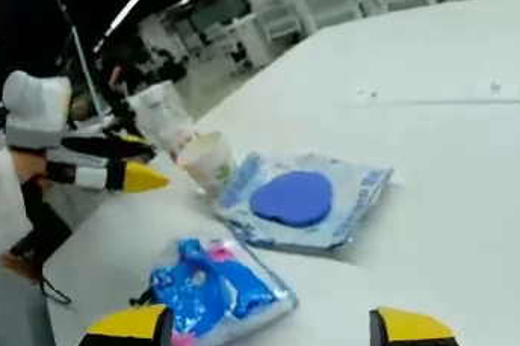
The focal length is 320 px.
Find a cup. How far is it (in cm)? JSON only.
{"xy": [206, 159], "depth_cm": 39.9}
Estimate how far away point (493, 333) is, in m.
0.142
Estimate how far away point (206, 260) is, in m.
0.286
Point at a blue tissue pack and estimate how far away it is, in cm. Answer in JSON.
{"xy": [357, 183], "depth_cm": 31.4}
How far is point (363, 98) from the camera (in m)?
0.499
